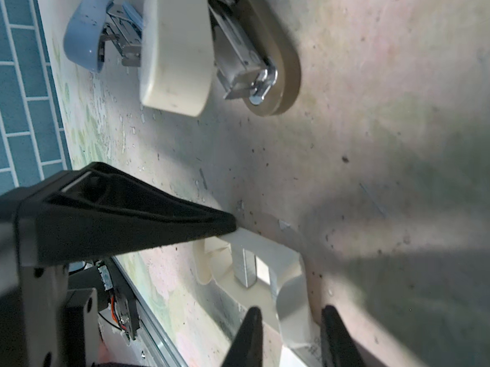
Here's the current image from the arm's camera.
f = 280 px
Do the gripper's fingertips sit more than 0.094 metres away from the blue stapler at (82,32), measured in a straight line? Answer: Yes.
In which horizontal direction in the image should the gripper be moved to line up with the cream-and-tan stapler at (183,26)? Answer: Left.
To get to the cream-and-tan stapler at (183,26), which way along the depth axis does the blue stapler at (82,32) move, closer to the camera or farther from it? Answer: Closer.
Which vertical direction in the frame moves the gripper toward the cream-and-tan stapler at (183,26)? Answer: Up.
